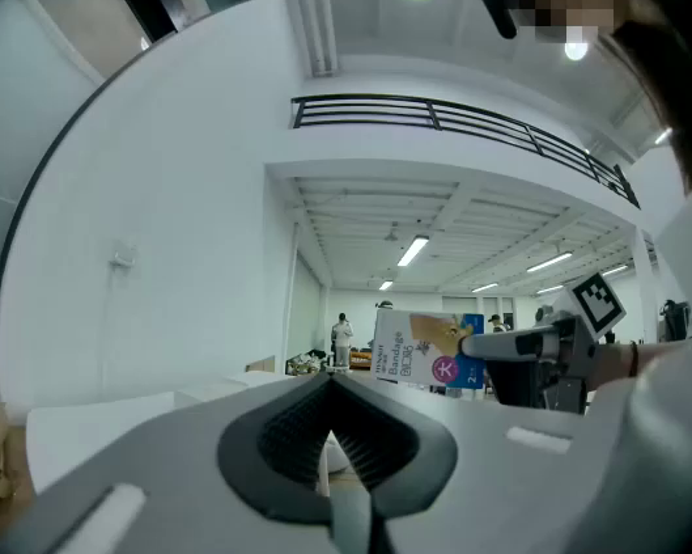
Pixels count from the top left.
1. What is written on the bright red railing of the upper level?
The railing is black, not bright red, and no writing can be seen on it.
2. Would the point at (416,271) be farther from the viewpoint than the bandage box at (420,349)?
yes
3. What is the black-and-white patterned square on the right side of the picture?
It is a fiducial marker attached to the gripper device.
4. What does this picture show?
A wide-angle view from a gripper shows a large white indoor space with a railed upper level, people in the background, and another gripper device near a box of bandages.
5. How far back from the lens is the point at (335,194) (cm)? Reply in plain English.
The point at (335,194) appears at a camera distance of 237 cm.
